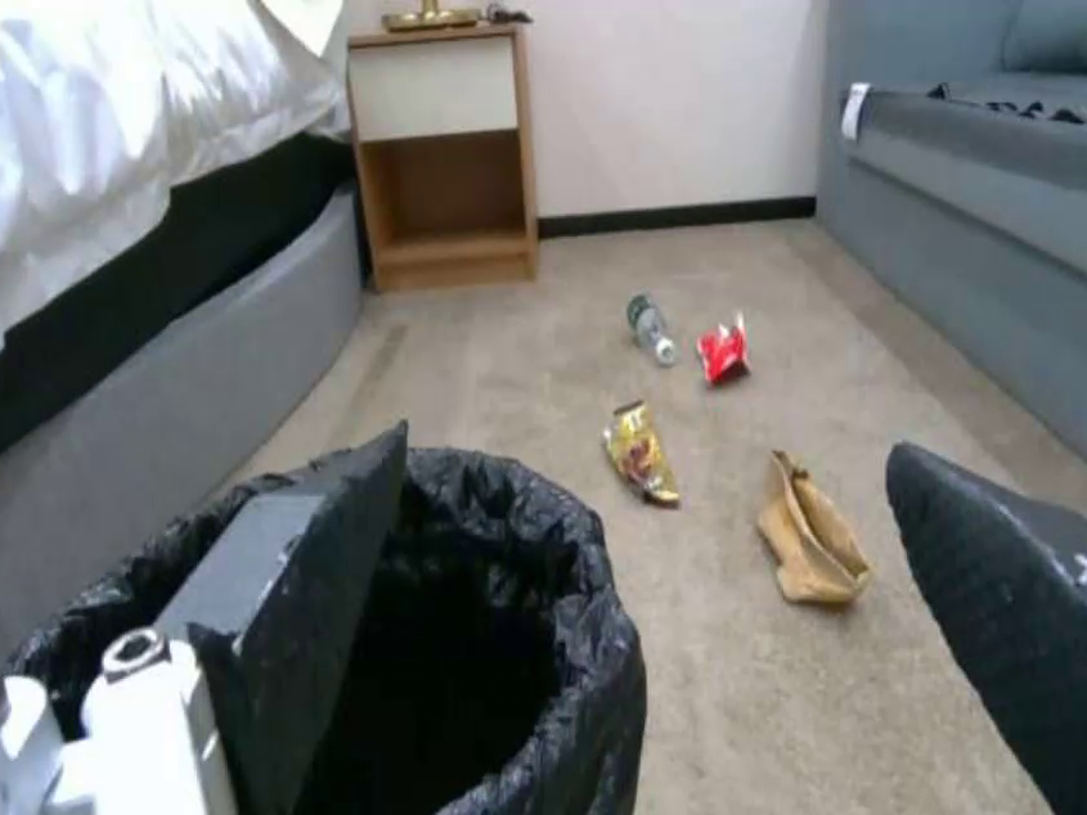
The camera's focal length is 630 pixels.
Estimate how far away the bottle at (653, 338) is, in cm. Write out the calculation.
Physical span ~ 13.9 cm
Endpoints: (636, 296), (665, 365)
Apparent span = sqrt((665 - 636)**2 + (365 - 296)**2) = 75 px
Depth = focal length * physical span / apparent span = 630 * 13.9 / 75 = 116.8 cm
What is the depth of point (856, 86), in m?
1.47
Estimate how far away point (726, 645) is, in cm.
65.8
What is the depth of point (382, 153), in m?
1.57
